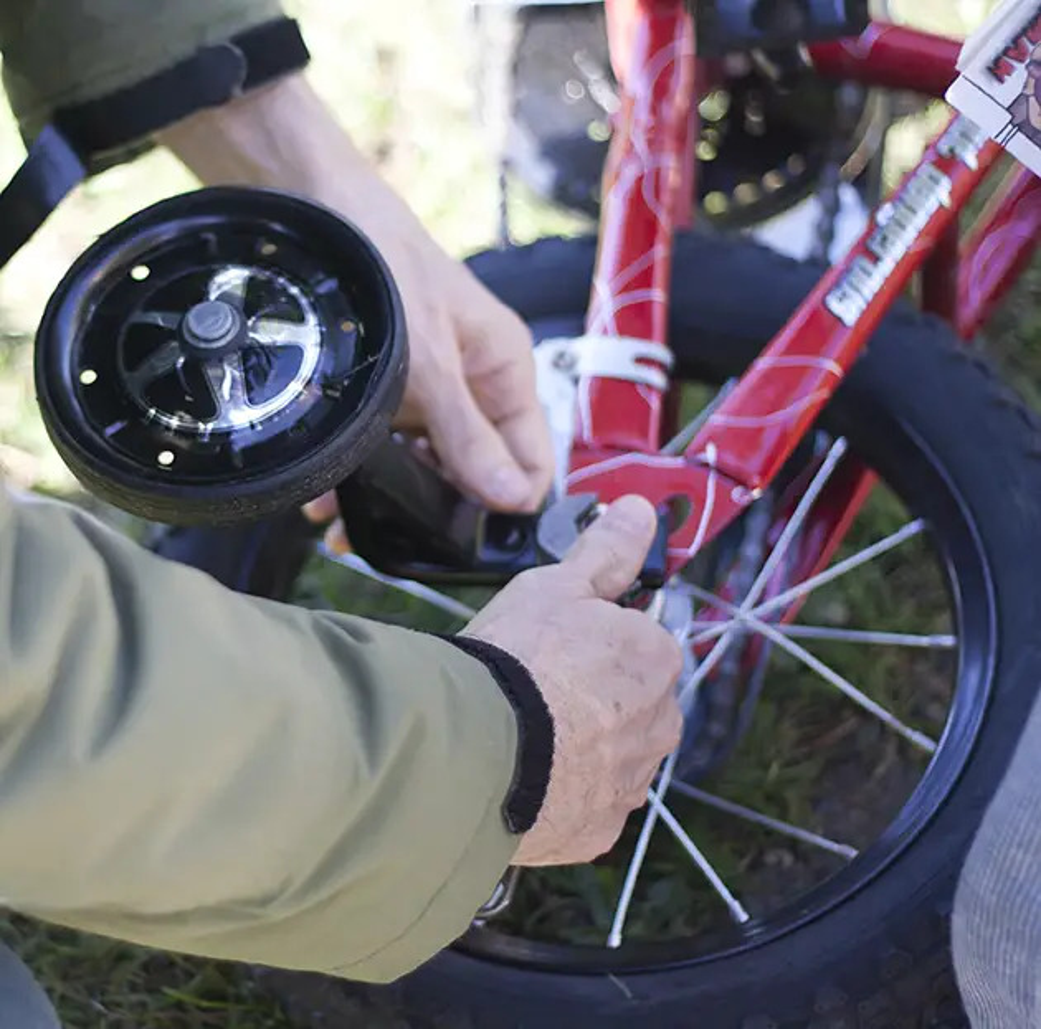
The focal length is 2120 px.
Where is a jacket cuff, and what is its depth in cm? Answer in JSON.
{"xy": [526, 730], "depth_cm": 67.7}
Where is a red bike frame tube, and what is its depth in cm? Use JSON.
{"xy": [843, 312], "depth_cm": 86.7}
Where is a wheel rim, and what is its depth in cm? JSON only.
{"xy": [898, 829], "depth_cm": 81.8}
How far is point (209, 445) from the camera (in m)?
0.730
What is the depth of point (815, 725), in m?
1.009
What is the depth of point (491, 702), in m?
0.669
